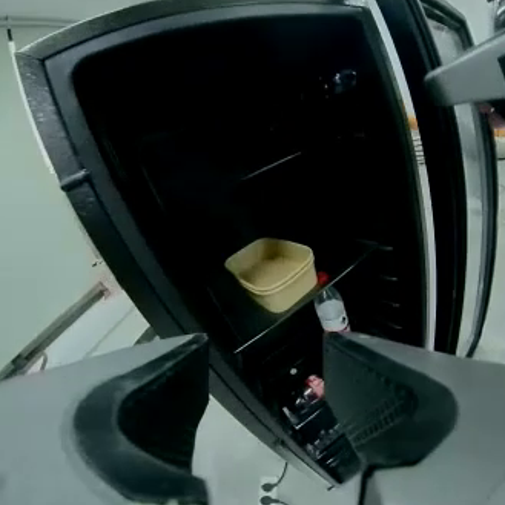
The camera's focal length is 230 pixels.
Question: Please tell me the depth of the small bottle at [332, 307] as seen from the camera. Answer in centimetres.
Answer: ~48.6 cm

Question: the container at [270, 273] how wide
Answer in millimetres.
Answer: ~130 mm

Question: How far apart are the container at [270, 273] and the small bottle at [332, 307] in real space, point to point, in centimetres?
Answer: ~17.7 cm

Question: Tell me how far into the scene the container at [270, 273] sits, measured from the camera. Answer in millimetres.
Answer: ~429 mm

